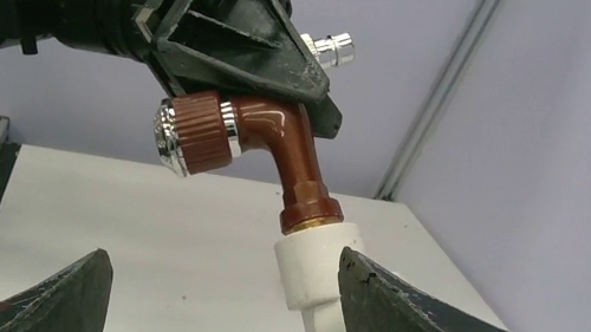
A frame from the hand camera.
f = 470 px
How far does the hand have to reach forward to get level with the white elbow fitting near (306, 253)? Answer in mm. 21
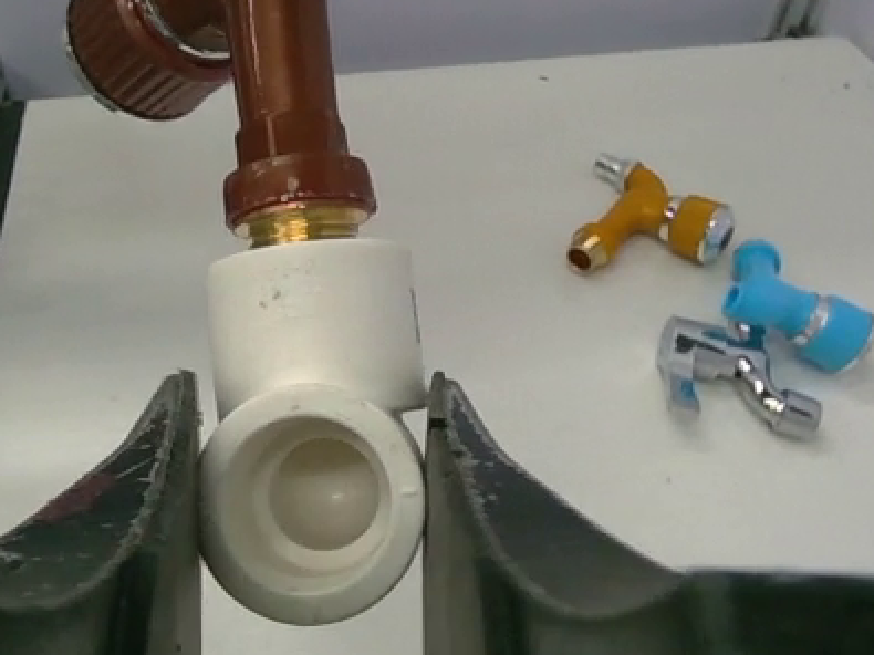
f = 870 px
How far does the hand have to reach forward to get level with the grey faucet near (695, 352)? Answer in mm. 189
